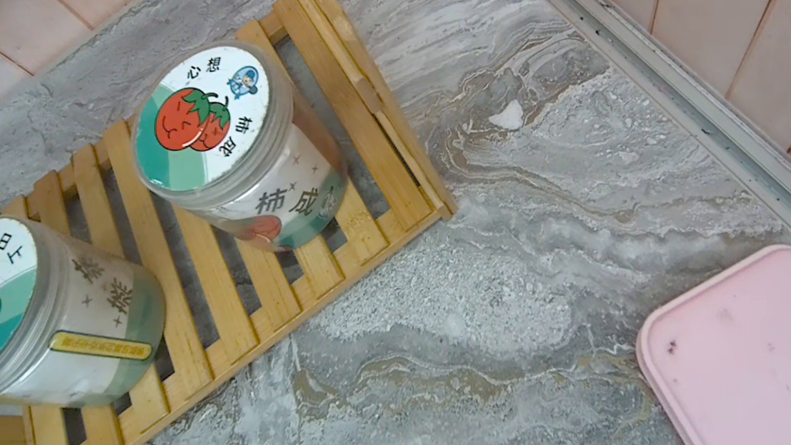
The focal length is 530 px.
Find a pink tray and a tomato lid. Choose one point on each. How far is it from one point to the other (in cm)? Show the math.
Pink tray: pixel (788, 392), depth ≈ 22.5 cm
Tomato lid: pixel (202, 117), depth ≈ 26.3 cm
Difference in the image plane ≈ 29.0 cm
Depth difference = 26.3 - 22.5 = 3.8 cm
Total distance = √(difference in the image plane² + depth difference²) = √(29.0² + 3.8²) = 29.2 cm
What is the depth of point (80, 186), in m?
0.387
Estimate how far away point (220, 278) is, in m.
0.326
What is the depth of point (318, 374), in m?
0.313
